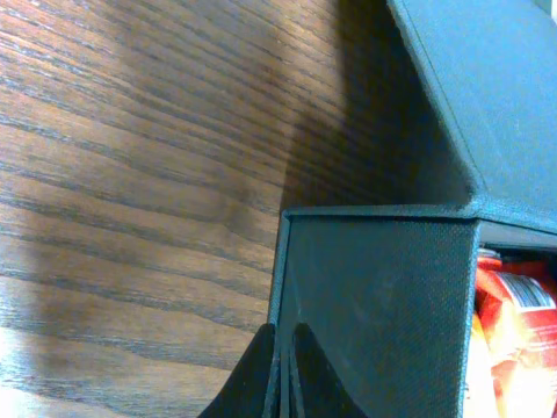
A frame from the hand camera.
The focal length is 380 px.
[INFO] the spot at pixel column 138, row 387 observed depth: 124 mm
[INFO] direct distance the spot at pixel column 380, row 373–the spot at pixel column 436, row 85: 79 mm
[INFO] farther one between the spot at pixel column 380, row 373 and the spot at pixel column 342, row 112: The spot at pixel column 342, row 112
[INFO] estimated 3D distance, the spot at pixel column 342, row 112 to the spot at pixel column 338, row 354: 102 mm
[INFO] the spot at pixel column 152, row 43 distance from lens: 126 mm
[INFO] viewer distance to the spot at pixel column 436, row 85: 96 mm
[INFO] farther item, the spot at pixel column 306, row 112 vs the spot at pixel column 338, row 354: The spot at pixel column 306, row 112
